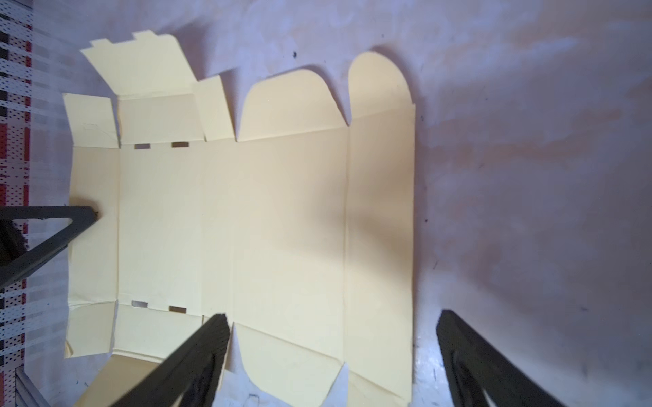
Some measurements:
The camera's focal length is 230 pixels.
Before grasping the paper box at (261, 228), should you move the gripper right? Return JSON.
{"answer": false}

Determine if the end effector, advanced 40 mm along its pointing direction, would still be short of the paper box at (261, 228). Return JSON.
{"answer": true}

